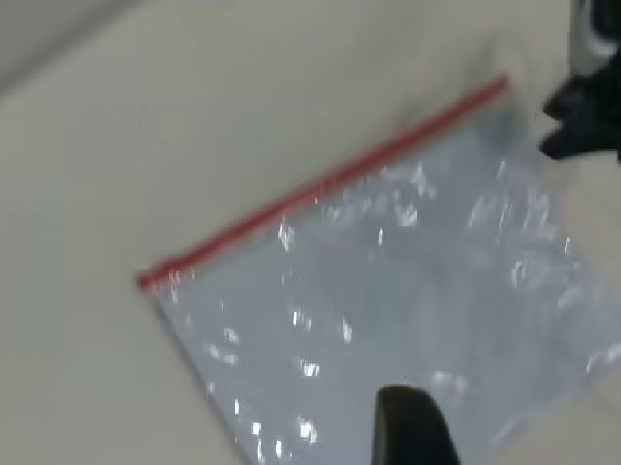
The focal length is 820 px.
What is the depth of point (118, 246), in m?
0.609
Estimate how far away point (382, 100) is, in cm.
65.1
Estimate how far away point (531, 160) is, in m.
0.635
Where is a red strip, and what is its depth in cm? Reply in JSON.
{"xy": [386, 152], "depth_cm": 62.7}
